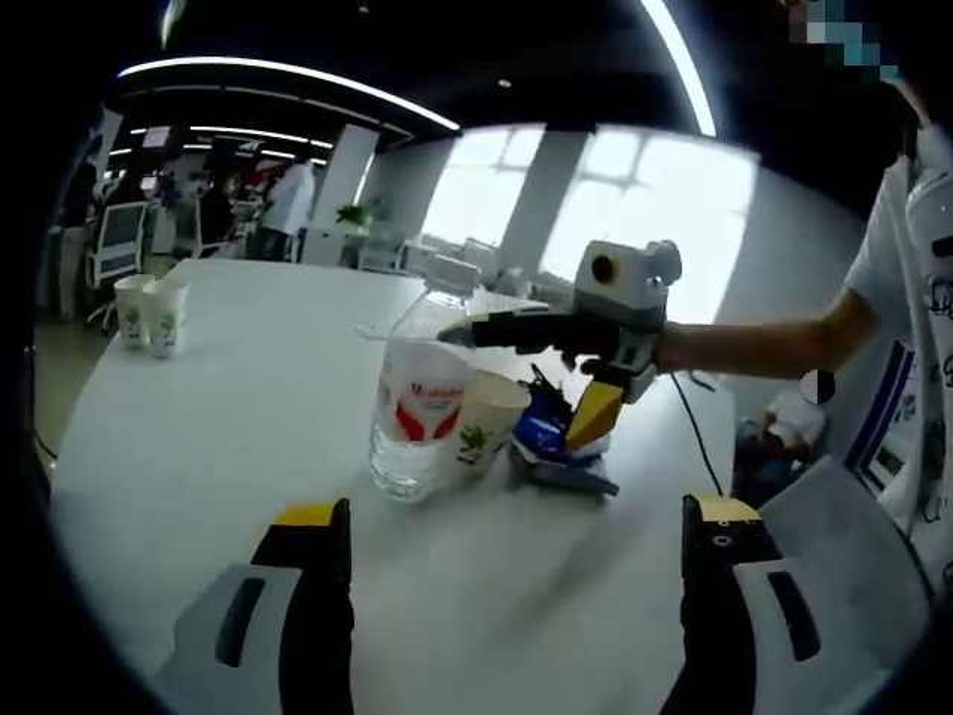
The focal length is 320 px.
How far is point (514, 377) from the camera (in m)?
0.544
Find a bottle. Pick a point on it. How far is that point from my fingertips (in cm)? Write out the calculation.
Where the fingertips would meet: at (499, 488), depth: about 12.4 cm
Bottle: at (425, 373), depth: about 17.9 cm
Forward = object depth - fingertip depth = 17.9 - 12.4 = 5.5 cm
Right of the fingertips: about -4.4 cm
Down from the fingertips: about -4.7 cm
Straight-line distance = sqrt(forward^2 + right^2 + down^2) = sqrt(5.5^2 + (-4.4)^2 + (-4.7)^2) = 8.5 cm
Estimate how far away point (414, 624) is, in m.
0.130
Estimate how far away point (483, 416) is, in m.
0.247
